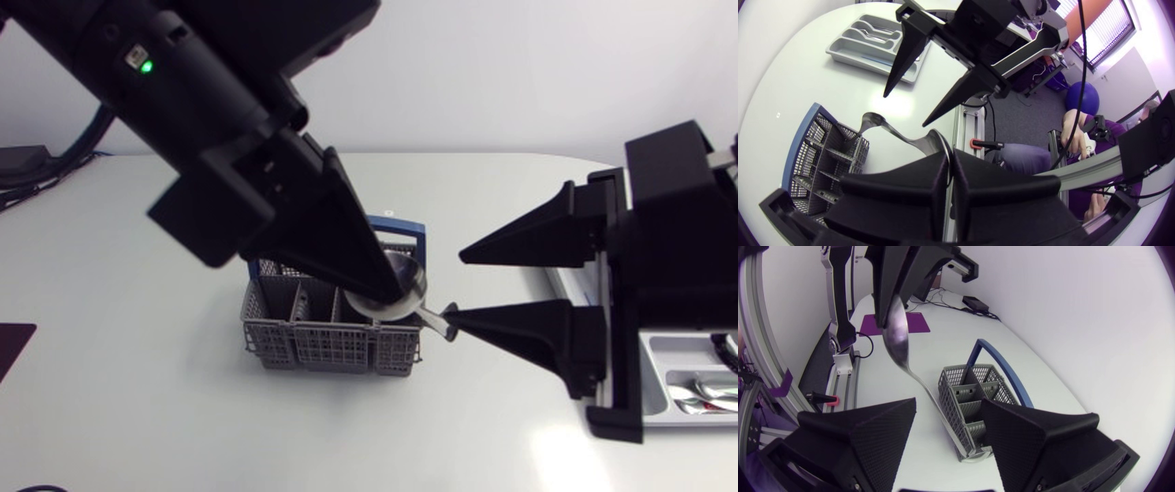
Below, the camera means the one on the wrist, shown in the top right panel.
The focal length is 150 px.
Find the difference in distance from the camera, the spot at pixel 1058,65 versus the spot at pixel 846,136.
The gap is 115.6 centimeters.
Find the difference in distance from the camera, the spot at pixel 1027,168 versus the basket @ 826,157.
The gap is 43.6 centimeters.
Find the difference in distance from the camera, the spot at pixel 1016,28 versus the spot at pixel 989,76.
The gap is 104.2 centimeters.
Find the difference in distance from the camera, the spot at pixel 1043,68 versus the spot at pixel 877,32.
The gap is 91.1 centimeters.
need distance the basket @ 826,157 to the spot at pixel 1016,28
Just about 157.1 centimeters.
